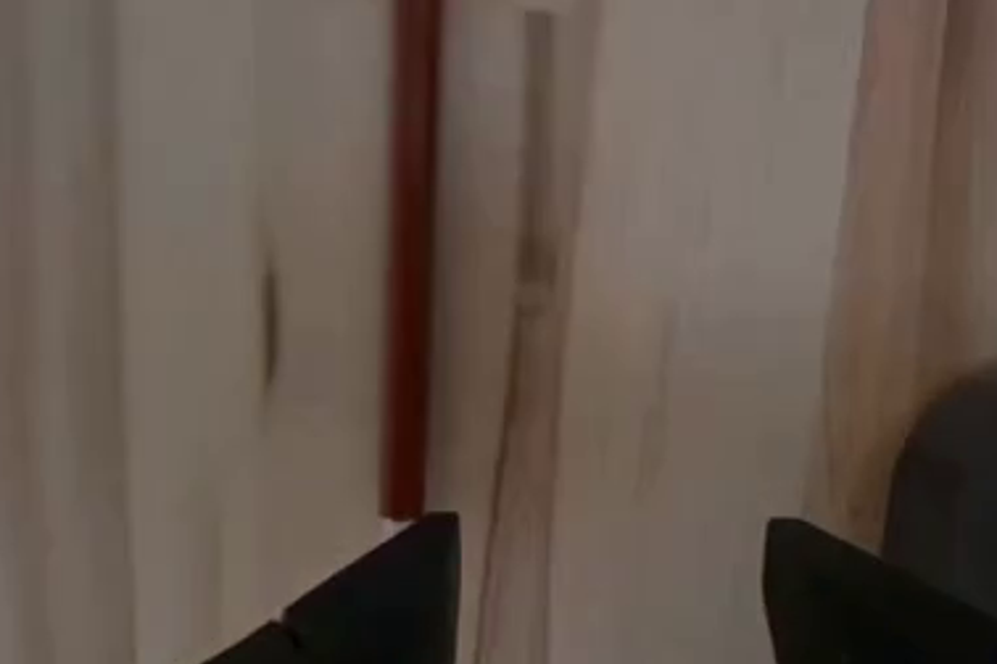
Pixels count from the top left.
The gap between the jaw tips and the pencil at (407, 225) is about 6.2 centimetres.
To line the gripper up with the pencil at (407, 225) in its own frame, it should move 3.2 centimetres left and 3.8 centimetres up.
